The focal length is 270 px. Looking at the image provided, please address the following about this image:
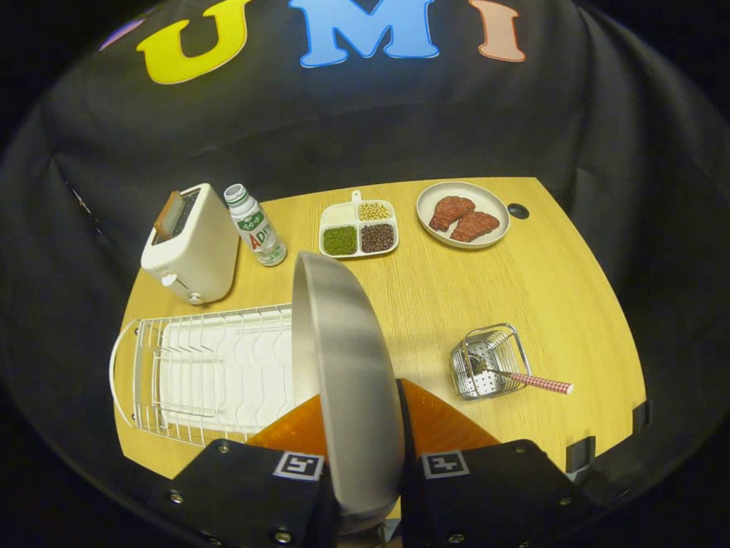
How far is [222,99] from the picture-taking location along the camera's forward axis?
1.439ft

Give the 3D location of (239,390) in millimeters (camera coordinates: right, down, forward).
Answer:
(-205, 215, 369)

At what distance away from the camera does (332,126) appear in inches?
23.18

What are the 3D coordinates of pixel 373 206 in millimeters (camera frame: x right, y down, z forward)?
(17, -170, 576)

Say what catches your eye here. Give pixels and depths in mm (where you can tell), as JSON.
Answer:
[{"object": "white toaster", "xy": [190, 245], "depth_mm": 369}, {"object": "white wire dish rack", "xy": [205, 375]}, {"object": "small wire basket", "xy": [490, 361]}, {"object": "grey plate", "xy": [345, 375], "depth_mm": 82}, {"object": "small bottle", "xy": [254, 224], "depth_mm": 417}, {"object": "spoon", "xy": [529, 379]}]

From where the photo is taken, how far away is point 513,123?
0.61 metres

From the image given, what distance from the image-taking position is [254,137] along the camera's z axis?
1.845 ft

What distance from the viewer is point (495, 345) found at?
36.4cm

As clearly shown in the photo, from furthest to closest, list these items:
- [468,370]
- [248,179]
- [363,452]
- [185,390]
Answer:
[248,179] > [185,390] > [468,370] > [363,452]

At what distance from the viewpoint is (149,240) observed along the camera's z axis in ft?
1.25

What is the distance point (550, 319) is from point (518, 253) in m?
0.17

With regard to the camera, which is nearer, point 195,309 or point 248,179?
point 195,309

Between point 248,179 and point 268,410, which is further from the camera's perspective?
point 248,179

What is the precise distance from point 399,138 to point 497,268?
1.556 feet

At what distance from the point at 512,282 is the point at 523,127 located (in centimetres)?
61.3

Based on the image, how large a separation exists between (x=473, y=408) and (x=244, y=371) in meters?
0.36

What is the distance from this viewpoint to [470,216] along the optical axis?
20.88 inches

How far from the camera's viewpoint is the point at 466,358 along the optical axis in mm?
341
